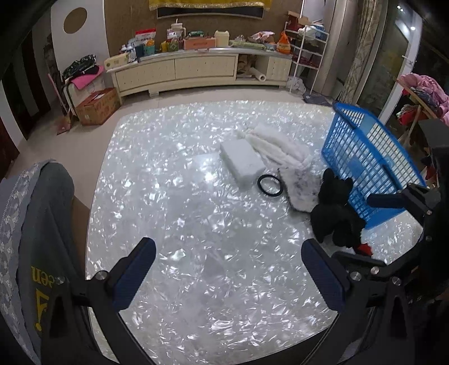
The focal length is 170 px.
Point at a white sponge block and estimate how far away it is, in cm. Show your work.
Location: (242, 160)
Opposite edges: (228, 168), (256, 152)
Size in pixels = sqrt((256 - 228)^2 + (168 - 152)^2) = 32 px
Actual size ≈ 6.2 cm
Distance = focal length * actual size / size in pixels = 170 * 6.2 / 32 = 32.9 cm
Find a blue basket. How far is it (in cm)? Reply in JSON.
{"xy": [361, 150], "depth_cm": 23.2}
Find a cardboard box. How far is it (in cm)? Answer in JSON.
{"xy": [100, 104], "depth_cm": 99.0}
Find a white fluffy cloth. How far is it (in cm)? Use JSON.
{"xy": [273, 145], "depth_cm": 34.1}
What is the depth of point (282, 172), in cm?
31.3
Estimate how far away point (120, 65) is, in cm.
94.2
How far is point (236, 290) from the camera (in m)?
0.202
